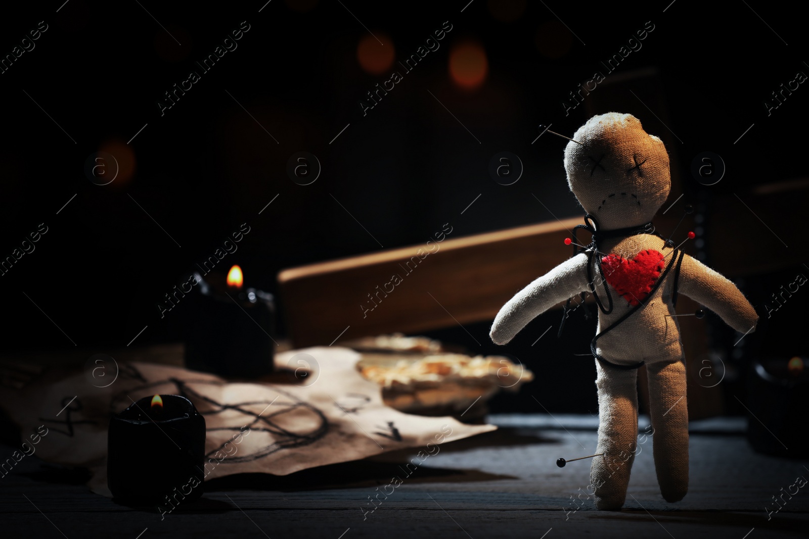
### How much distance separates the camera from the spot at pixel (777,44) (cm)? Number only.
56.9

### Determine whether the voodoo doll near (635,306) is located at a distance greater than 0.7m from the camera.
No

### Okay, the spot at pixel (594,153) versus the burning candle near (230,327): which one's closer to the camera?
spot at pixel (594,153)

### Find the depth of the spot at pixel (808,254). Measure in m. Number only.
0.532

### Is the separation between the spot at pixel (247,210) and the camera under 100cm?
Yes

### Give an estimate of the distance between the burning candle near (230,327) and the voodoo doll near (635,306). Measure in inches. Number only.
9.2

